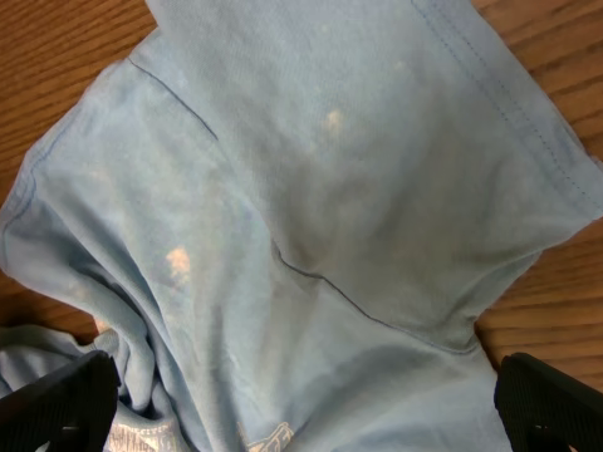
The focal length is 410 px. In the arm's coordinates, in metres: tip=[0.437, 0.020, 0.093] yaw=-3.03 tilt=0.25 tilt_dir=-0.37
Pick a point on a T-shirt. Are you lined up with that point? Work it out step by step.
T-shirt: at (300, 183)
Spot straight below the gripper: (356, 236)
Error right in the image ~ -0.027 m
Error up in the image ~ 0.023 m
Image right, in the arm's axes = (cos(yaw), sin(yaw)) = (cos(-3.03), sin(-3.03)) = (-0.994, -0.111)
Image up, in the arm's axes = (-sin(yaw), cos(yaw)) = (0.111, -0.994)
Move = error right * image right + error up * image up = -0.027 * (-0.994, -0.111) + 0.023 * (0.111, -0.994) = (0.029, -0.020) m
Target = tip + move = (0.437, 0.020) + (0.029, -0.020) = (0.466, 0.000) m
Length of the move = sqrt(0.029**2 + (-0.020)**2) = 0.035 m
Lined up (within 0.02 m)? 0.035 >= 0.02, so no
